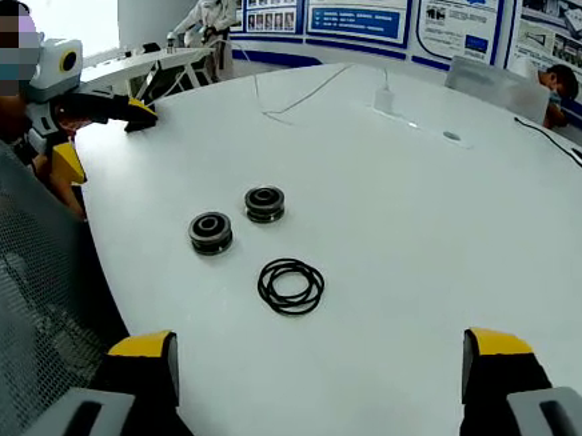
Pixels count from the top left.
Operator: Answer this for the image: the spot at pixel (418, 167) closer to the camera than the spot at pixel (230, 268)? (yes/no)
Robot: no
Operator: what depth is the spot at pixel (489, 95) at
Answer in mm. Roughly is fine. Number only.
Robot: 814
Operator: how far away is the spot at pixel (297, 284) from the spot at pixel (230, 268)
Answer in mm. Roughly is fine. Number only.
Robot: 60
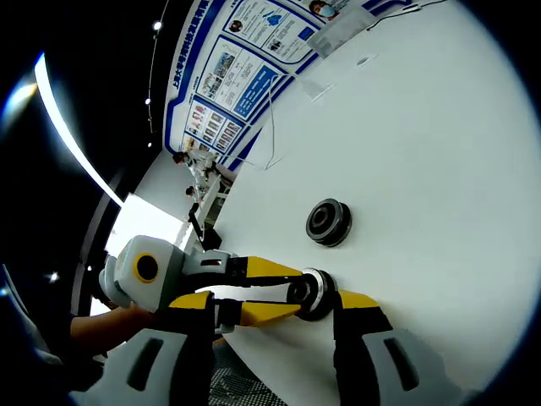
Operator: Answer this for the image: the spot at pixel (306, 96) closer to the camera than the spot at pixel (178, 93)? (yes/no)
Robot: yes
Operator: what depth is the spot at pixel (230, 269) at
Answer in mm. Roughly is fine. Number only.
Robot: 150
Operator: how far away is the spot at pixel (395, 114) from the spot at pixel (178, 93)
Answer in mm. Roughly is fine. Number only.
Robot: 3282
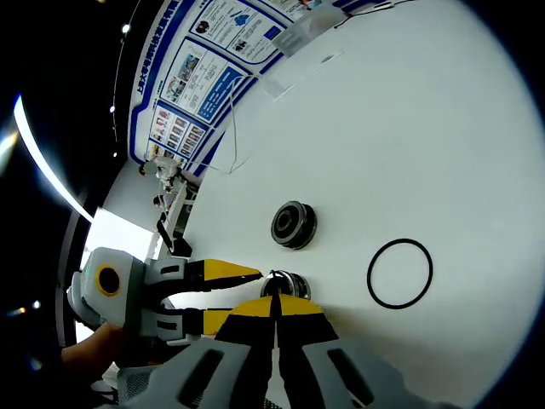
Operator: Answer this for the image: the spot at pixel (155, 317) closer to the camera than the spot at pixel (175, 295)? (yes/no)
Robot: yes
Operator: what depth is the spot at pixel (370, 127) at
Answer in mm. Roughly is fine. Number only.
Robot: 146
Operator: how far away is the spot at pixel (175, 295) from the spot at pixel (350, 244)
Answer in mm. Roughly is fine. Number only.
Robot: 526
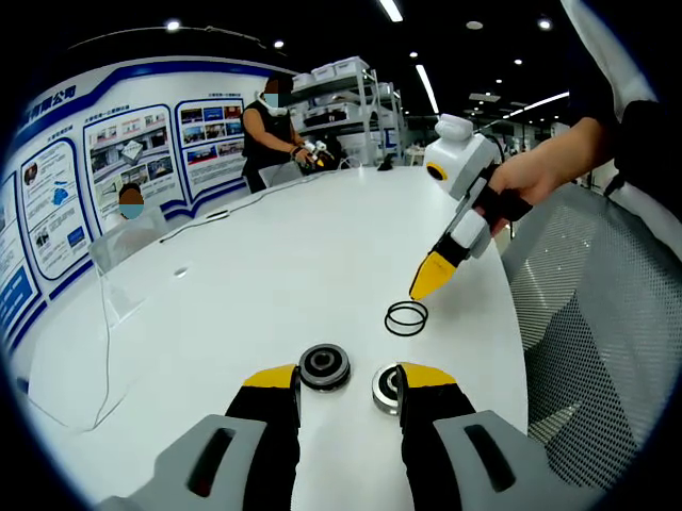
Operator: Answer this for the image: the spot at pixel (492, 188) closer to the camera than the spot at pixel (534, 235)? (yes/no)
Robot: yes
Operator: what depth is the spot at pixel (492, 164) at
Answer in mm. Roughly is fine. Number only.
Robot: 180
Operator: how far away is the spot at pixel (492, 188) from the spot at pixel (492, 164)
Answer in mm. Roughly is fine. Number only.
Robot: 34
